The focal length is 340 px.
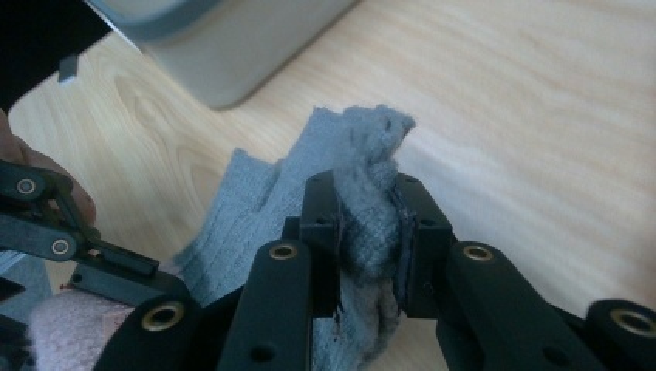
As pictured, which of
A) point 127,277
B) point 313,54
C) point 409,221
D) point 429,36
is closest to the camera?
point 409,221

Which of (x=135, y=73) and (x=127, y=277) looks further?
(x=135, y=73)

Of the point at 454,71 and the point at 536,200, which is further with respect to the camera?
the point at 454,71

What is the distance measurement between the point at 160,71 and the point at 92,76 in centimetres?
9.9

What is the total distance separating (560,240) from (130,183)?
0.930 feet

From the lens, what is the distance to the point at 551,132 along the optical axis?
185 mm

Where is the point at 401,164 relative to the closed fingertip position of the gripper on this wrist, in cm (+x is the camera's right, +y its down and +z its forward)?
(3.6, -1.9, 8.9)

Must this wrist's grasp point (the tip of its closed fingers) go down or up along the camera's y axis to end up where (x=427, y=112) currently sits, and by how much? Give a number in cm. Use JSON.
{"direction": "up", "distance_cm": 5.3}

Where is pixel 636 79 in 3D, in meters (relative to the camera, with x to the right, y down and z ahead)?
(0.173, -0.059, 0.187)

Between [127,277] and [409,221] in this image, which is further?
[127,277]

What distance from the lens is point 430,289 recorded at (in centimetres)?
7.8

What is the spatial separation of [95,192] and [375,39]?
0.254 m

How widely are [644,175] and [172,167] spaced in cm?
28.7

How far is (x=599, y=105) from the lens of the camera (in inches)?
7.28

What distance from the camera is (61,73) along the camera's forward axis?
381 mm

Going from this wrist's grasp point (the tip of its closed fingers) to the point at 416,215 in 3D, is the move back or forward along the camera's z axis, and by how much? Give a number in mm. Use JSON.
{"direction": "back", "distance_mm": 33}

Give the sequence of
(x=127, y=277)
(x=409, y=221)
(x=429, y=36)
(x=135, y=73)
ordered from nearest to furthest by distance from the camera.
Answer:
(x=409, y=221)
(x=127, y=277)
(x=429, y=36)
(x=135, y=73)

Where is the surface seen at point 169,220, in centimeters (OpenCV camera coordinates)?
(-10.8, 2.4, 23.0)

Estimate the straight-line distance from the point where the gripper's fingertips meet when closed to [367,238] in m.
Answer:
0.026

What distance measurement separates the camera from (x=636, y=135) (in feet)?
0.563

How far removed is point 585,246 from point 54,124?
44.3cm

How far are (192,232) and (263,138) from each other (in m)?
0.081

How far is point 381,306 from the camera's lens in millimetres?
94

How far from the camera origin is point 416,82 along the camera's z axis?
23.0 centimetres

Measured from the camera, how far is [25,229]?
0.112 metres

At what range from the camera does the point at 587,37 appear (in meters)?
0.210

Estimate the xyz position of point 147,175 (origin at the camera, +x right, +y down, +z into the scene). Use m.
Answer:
(-0.139, -0.007, 0.260)
